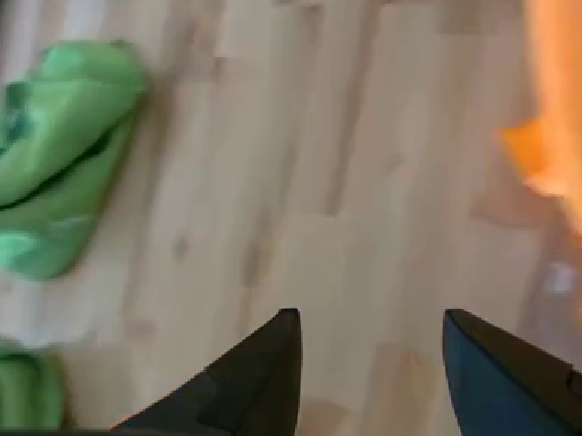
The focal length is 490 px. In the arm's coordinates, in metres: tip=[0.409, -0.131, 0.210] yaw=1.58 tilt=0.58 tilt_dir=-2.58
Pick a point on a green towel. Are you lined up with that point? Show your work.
Green towel: pixel (38, 164)
Spot straight below the gripper: (454, 318)
Gap right in the image ≈ -0.307 m
Gap up in the image ≈ 0.117 m
Image right, in the arm's axes = (cos(yaw), sin(yaw)) = (cos(1.58), sin(1.58)) = (-0.009, 1.000)
Image up, in the arm's axes = (-sin(yaw), cos(yaw)) = (-1.000, -0.009)
Move = gap right × image right + gap up × image up = -0.307 × (-0.009, 1.000) + 0.117 × (-1.000, -0.009) = (-0.114, -0.308) m
Target = tip + move = (0.409, -0.131) + (-0.114, -0.308) = (0.295, -0.439) m
Length of the move = √((-0.114)² + (-0.308)²) = 0.328 m
Lined up (within 0.02 m)? 0.328 ≥ 0.02, so no
